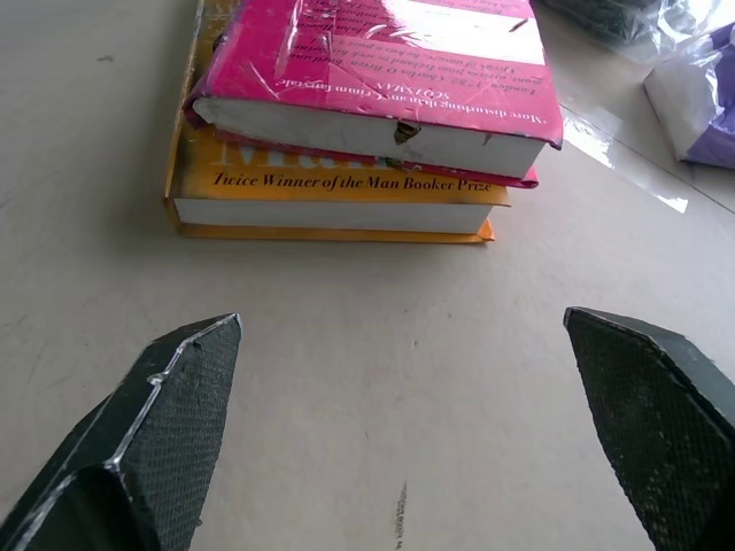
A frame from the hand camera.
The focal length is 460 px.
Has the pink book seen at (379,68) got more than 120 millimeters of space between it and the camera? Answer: Yes.
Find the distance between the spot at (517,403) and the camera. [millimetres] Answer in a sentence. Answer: Relative to the camera, the spot at (517,403) sits at a depth of 173 millimeters.
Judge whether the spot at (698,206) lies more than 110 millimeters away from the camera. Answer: Yes.
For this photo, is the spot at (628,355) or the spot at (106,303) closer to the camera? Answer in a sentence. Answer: Looking at the spot at (628,355) and the spot at (106,303), what sits nearer the lens is the spot at (628,355).
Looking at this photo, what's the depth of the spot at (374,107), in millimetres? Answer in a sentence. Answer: The spot at (374,107) appears at a camera distance of 173 millimeters.
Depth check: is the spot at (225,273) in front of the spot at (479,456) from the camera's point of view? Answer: No.
